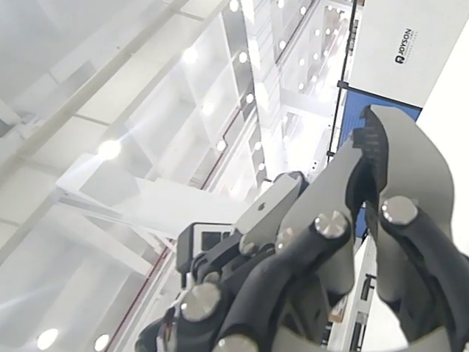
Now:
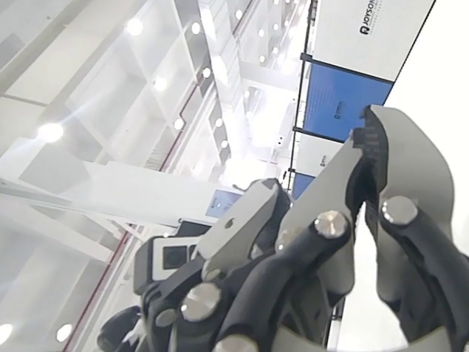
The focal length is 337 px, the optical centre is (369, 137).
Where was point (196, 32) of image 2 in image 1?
[242, 61]
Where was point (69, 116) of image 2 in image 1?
[126, 134]
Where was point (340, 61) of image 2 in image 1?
[374, 89]
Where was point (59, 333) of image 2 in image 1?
[97, 342]
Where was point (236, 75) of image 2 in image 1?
[276, 101]
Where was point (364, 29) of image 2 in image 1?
[399, 59]
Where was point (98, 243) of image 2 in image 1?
[140, 257]
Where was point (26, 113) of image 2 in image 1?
[91, 131]
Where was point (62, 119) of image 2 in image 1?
[120, 137]
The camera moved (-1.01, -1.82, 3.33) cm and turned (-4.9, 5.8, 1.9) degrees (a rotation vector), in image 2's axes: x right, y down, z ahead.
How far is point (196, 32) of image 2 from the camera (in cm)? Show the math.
Match in image 1: (242, 61)
Lens distortion: small
Without the rotation = (242, 61) rotated by (4.9, -5.8, -1.9) degrees = (195, 31)
Shift in x = 195 - 196 = -1 px, too small to triangulate
Estimated depth ≈ 610.4 cm
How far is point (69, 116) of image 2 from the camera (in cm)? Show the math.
Match in image 1: (126, 134)
Lens distortion: too large to triangulate
Estimated depth ≈ 437.0 cm
